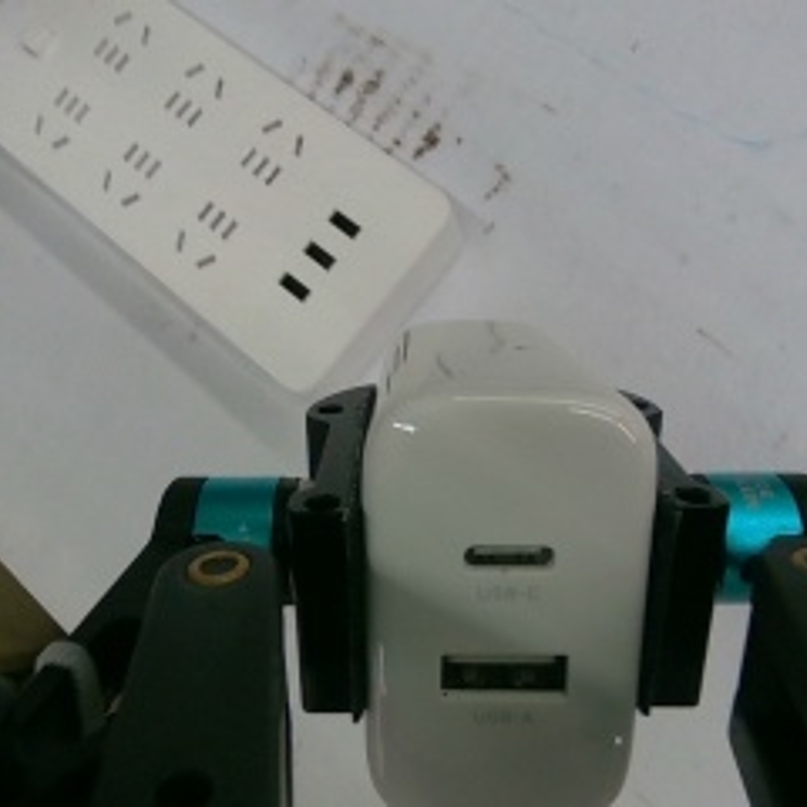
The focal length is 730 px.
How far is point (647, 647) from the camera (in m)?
0.083
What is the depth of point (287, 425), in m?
0.277
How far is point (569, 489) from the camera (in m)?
0.076
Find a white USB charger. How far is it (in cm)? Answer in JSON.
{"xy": [509, 569], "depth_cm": 7.8}
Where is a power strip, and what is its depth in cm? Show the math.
Pixel: (193, 186)
Edge pixels: (124, 255), (272, 72)
Size in pixels = √((272 − 124)² + (255 − 72)²) = 235 px
Physical size ≈ 8.7 cm
Distance = focal length × physical size ÷ size in pixels = 730 × 8.7 ÷ 235 = 27.0 cm
